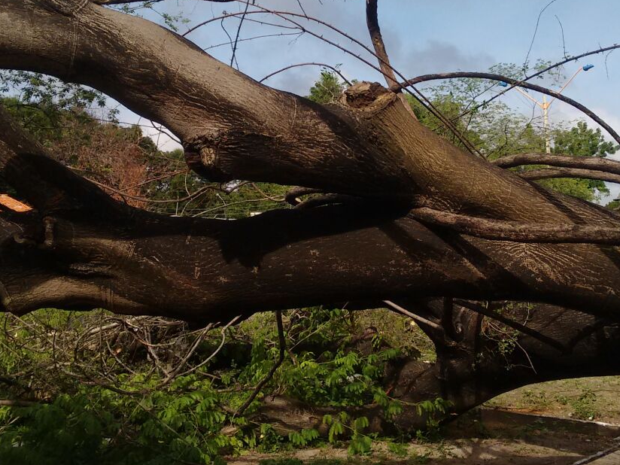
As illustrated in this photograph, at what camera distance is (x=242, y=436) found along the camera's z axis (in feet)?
27.7

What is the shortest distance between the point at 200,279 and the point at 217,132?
0.89 meters

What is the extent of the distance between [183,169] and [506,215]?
8.02 ft

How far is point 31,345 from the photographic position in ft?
27.4

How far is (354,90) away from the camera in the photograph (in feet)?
14.6

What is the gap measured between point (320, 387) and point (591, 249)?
4.12 meters

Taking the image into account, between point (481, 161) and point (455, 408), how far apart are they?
344cm

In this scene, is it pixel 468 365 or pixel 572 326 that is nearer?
pixel 572 326

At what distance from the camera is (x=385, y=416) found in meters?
8.36

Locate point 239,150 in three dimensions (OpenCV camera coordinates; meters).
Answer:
(-0.31, -0.36, 4.16)

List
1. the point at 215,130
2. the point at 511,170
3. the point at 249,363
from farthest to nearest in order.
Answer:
the point at 249,363 → the point at 511,170 → the point at 215,130

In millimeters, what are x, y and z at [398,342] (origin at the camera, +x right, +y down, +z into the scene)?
(834, 1032, 8961)

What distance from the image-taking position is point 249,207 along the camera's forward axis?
7.60 m

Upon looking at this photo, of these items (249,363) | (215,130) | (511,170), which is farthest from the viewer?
(249,363)

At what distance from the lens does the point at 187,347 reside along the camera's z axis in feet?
28.5

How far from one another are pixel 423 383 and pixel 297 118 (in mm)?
4466

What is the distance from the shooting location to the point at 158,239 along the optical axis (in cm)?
477

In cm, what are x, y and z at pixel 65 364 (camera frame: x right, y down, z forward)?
(-208, 112, 821)

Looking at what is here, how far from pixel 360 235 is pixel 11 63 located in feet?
6.08

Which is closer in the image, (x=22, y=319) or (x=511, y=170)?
(x=511, y=170)

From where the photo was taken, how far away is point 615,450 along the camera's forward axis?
259 inches

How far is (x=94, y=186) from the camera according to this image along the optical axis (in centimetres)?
491

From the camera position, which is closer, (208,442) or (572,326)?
(572,326)
